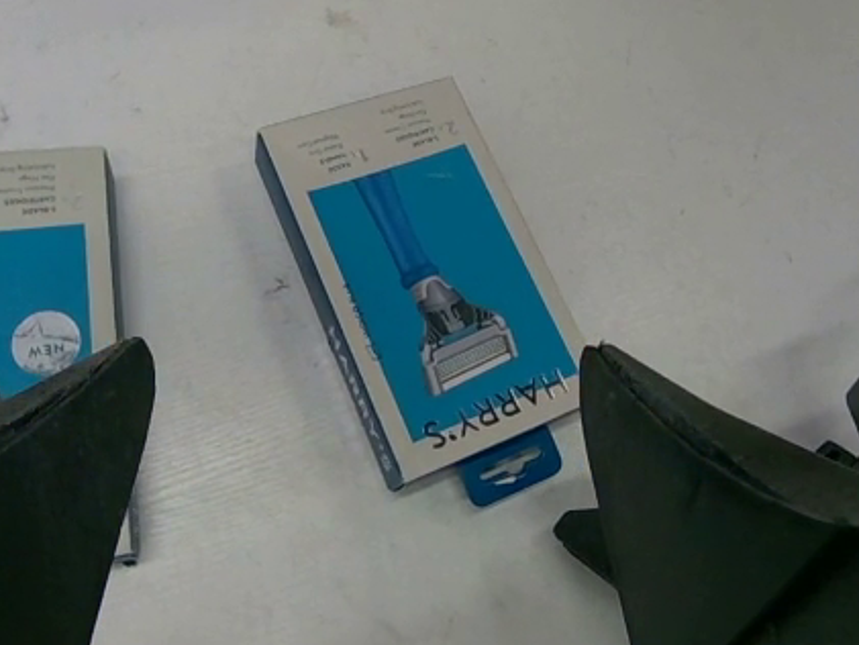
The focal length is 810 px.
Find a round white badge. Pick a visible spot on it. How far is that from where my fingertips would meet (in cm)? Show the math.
Where the fingertips would meet: at (368, 356), depth: about 14.9 cm
Round white badge: at (43, 345), depth: about 34.5 cm
Ahead = object depth - fingertip depth = 34.5 - 14.9 = 19.6 cm
Right of the fingertips: about -14.7 cm
Down from the fingertips: about 1.8 cm
Distance = sqrt(ahead^2 + right^2 + down^2) = sqrt(19.6^2 + (-14.7)^2 + 1.8^2) = 24.6 cm
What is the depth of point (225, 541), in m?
0.36
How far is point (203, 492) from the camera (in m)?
0.37
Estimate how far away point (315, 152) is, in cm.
40.4
